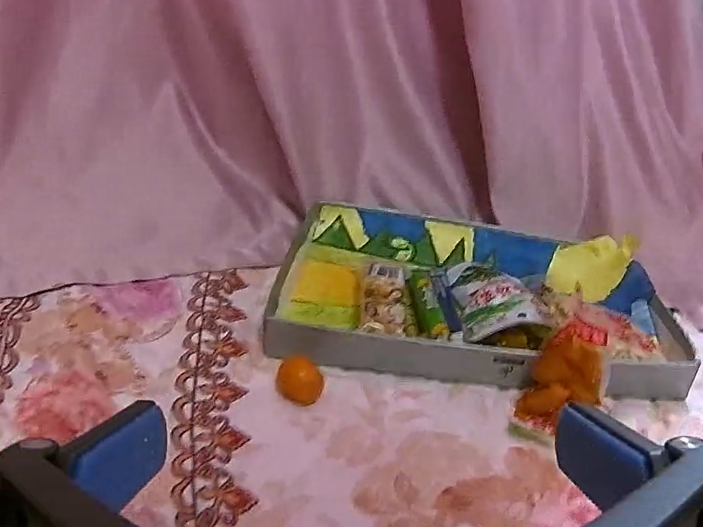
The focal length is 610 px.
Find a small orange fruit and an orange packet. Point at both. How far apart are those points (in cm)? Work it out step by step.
Small orange fruit: pixel (299, 379), depth ≈ 40.5 cm
Orange packet: pixel (564, 375), depth ≈ 41.0 cm
Gap in the image plane ≈ 18.5 cm
Depth gap = 41.0 - 40.5 = 0.5 cm
Distance = √(gap in the image plane² + depth gap²) = √(18.5² + 0.5²) = 18.5 cm
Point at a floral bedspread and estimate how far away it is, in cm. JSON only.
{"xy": [400, 486], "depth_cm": 35.2}
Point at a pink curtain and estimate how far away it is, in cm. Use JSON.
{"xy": [192, 16], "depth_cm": 57.9}
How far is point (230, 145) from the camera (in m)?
0.653
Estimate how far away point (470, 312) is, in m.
0.514
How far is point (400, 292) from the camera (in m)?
0.509
